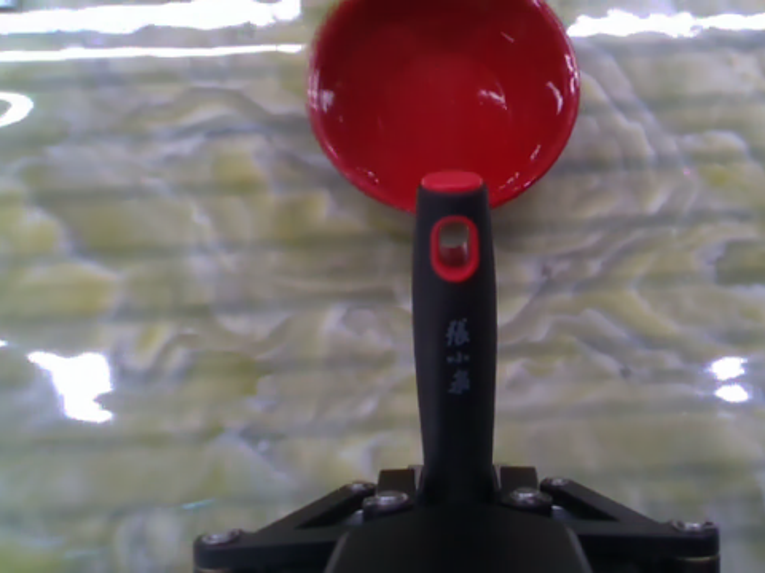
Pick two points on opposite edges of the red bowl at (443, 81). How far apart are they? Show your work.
True span ≈ 16.0 cm
Edge pixels: (308, 105), (577, 105)
Span in pixels = 577 - 308 = 269 px
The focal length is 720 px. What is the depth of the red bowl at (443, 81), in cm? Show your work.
Distance from the camera = focal length × true span / span in pixels = 720 × 16.0 / 269 = 42.8 cm
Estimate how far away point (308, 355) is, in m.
0.454
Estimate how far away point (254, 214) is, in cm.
46.8
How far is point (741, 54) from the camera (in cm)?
49.2
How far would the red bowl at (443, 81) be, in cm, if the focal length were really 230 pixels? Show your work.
Distance from the camera = focal length × true span / span in pixels = 230 × 16.0 / 269 = 13.7 cm
